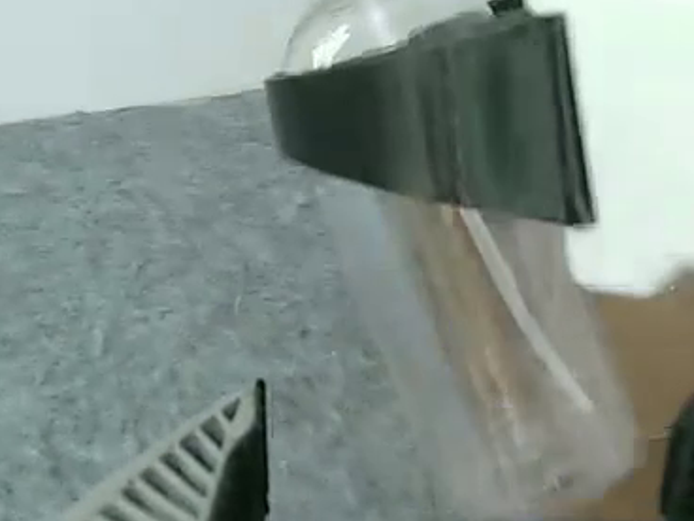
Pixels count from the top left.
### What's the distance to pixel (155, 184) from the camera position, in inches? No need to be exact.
~19 in

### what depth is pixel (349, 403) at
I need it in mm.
~351 mm

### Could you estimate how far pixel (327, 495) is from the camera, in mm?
~315 mm

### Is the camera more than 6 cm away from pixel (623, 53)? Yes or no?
Yes

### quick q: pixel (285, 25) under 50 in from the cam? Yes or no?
Yes

